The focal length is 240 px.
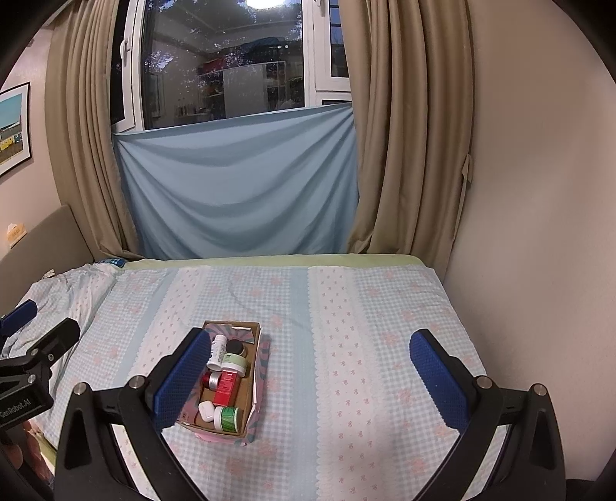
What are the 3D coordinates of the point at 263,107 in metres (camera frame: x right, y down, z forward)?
(-0.203, -0.701, 0.895)

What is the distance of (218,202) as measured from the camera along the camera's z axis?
109.6cm

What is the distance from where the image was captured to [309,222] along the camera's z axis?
117.6cm

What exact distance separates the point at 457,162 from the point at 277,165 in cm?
77.9

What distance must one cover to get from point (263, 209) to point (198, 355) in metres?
1.097

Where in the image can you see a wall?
(539, 231)

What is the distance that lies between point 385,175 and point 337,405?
0.775 metres

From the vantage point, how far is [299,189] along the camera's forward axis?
3.543ft

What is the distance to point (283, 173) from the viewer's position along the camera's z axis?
1.035 meters

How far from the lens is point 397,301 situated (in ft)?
2.532

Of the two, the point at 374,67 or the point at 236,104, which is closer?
the point at 374,67

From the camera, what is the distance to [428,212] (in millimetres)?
902

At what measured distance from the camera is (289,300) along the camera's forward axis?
2.636 feet

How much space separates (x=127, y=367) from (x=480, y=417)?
2.862 ft

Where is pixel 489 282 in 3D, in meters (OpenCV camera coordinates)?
(0.654, 0.073, 0.673)

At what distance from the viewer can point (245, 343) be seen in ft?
2.176

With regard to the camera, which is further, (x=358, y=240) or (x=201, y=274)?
(x=358, y=240)

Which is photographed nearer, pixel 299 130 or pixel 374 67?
pixel 374 67
